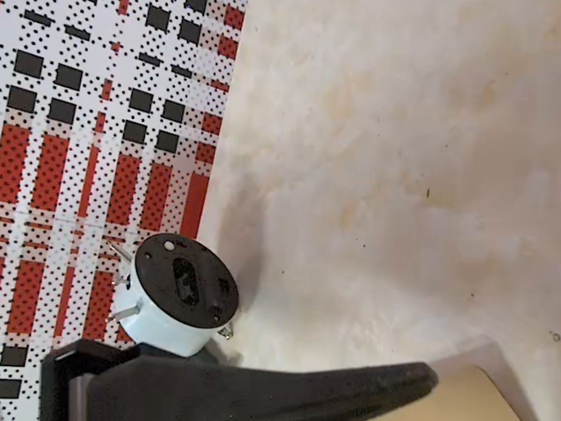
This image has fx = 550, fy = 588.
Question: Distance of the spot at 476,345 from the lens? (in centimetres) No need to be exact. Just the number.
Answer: 24

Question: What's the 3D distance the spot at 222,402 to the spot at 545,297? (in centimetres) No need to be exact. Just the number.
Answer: 14

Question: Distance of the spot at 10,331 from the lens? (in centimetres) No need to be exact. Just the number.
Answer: 56

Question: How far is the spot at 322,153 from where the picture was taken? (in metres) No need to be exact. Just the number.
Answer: 0.38

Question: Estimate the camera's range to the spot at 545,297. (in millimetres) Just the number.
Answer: 212

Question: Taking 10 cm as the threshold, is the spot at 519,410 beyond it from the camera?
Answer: yep

